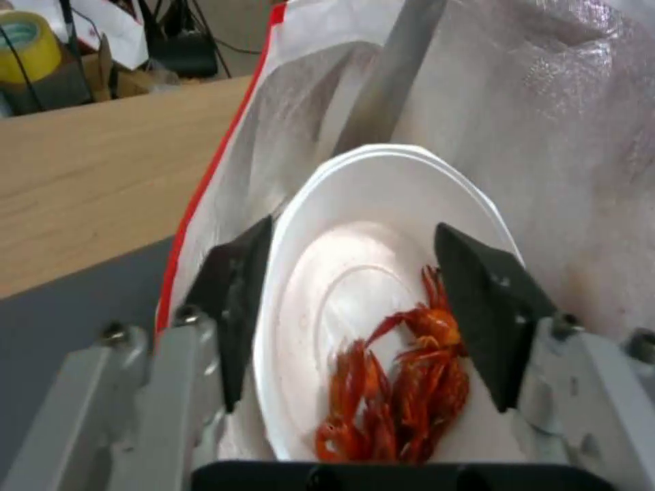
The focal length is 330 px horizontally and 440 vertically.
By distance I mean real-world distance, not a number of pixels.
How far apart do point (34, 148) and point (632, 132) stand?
2.105 ft

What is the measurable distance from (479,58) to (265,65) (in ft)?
0.603

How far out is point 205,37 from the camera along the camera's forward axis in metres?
1.785

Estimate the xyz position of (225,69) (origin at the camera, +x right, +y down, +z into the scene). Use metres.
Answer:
(-0.568, -0.732, 1.816)

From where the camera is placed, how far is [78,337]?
1.114 feet

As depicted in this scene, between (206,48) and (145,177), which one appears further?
(206,48)

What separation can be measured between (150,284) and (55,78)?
571mm

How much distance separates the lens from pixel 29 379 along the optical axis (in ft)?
1.027

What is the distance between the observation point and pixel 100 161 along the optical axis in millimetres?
453

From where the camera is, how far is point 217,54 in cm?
184.2

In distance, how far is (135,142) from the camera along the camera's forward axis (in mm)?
481

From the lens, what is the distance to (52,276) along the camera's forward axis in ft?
1.193

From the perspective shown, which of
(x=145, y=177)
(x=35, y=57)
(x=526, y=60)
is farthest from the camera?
(x=35, y=57)

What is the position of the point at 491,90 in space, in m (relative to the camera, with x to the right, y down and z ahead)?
(0.131, -0.094, 0.263)

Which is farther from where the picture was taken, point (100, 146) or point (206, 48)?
point (206, 48)

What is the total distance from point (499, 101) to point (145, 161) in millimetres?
449

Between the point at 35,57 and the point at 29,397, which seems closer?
the point at 29,397

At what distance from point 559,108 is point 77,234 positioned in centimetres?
50.3

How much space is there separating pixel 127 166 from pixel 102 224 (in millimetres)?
82

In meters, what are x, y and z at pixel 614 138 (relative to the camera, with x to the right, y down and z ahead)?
(0.189, -0.053, 0.215)

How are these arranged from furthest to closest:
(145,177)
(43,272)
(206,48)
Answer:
(206,48)
(145,177)
(43,272)

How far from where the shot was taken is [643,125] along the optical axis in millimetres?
207

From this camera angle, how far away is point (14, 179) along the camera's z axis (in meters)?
0.412
